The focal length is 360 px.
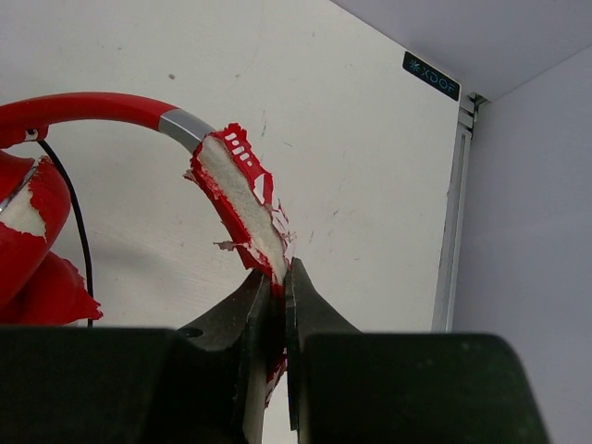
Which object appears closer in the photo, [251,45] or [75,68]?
[75,68]

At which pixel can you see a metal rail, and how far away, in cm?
[449, 231], 51.0 cm

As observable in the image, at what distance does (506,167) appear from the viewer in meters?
0.515

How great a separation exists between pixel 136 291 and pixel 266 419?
10.96 inches

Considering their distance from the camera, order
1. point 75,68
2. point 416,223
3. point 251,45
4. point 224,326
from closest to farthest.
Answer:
point 224,326 < point 75,68 < point 251,45 < point 416,223

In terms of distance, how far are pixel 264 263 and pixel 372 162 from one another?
380 millimetres

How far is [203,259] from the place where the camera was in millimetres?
360

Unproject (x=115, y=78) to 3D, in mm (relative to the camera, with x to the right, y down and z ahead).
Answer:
(-182, -150, 360)

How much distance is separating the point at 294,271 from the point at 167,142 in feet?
0.963

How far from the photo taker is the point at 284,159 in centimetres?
41.7

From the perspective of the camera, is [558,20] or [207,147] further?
[558,20]

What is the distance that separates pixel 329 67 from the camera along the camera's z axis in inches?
18.44

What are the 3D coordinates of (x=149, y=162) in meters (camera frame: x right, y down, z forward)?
(-0.146, -0.065, 0.358)

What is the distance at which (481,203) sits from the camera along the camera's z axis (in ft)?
1.743

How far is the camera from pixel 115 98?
11.8 cm

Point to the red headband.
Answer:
(236, 199)

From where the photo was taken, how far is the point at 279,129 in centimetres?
42.2

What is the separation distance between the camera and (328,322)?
0.274ft

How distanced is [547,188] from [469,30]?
0.777ft
